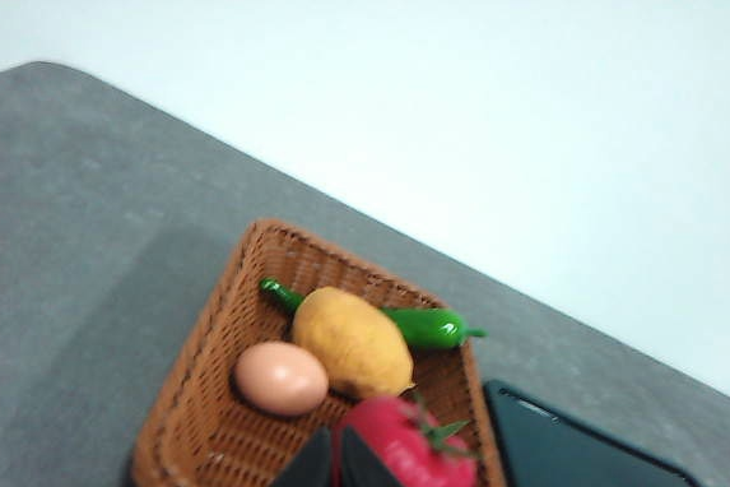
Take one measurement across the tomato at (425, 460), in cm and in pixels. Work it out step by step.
Real span ≈ 7.6 cm
Edge pixels: (344, 416), (473, 486)
Apparent span = √((473 - 344)² + (486 - 416)²) = 147 px
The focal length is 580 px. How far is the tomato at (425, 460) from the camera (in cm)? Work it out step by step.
Depth = focal length × real span / apparent span = 580 × 7.6 / 147 = 30.0 cm
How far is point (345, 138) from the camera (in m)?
0.714
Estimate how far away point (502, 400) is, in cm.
54.4
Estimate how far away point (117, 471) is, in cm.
29.2
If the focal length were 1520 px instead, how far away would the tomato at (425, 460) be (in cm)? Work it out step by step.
Depth = focal length × real span / apparent span = 1520 × 7.6 / 147 = 78.6 cm
